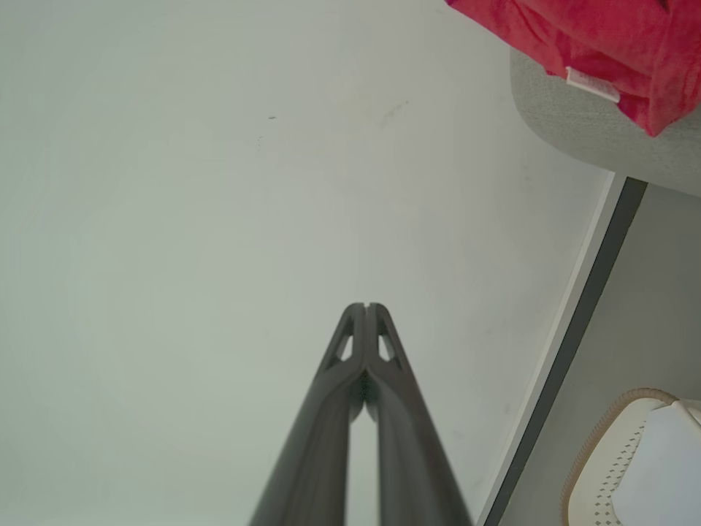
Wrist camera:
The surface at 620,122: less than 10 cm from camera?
no
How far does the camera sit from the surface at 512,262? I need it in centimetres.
The depth is 60.3 cm.
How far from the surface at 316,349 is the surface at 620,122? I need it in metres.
My estimate is 0.553 m.
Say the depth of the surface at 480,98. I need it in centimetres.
The camera is 51.5 cm from the surface at 480,98.
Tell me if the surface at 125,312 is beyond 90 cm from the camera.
no
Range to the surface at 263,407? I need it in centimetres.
Somewhere near 71.3 cm.
